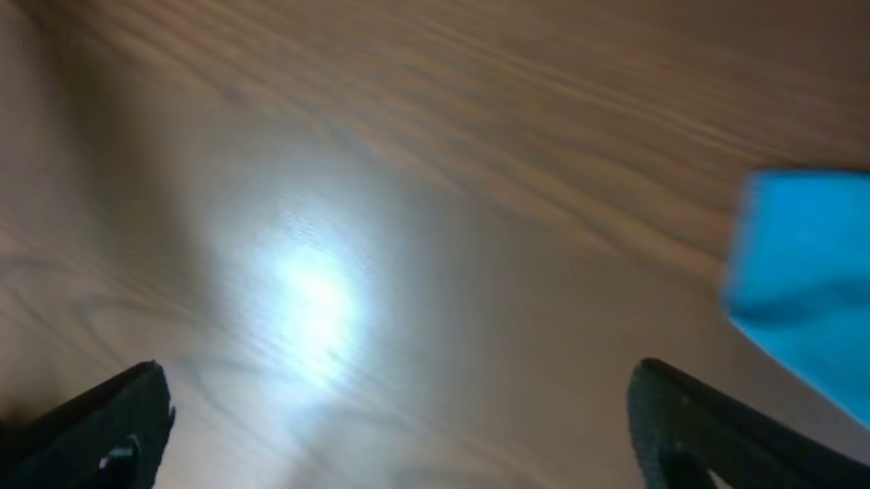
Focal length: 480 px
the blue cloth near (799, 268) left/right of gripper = right
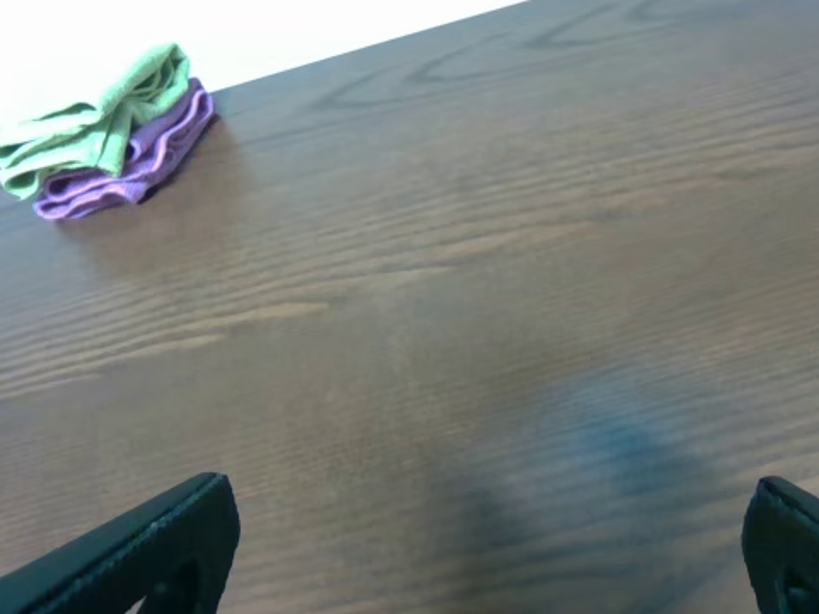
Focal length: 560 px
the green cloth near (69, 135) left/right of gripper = left
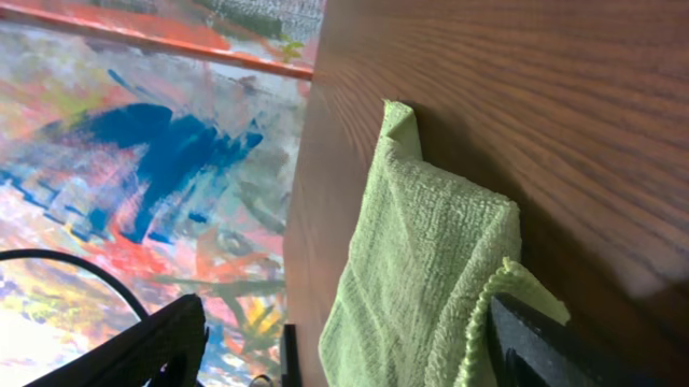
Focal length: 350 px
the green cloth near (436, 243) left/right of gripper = right
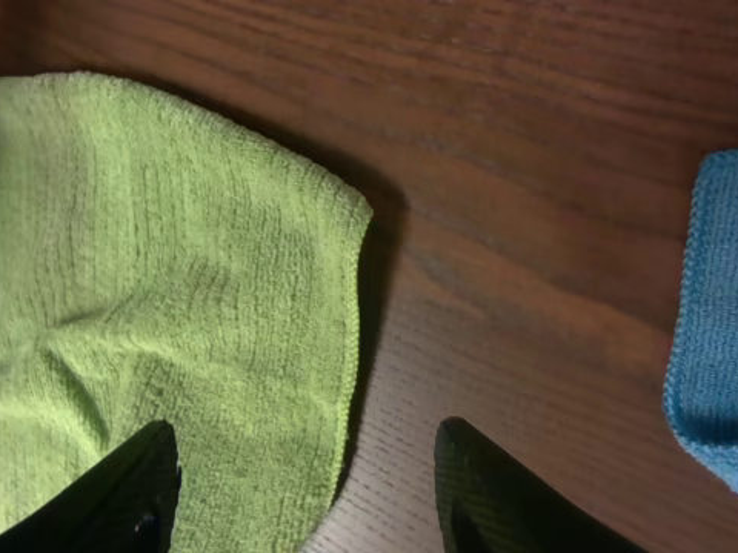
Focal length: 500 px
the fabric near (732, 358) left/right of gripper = right
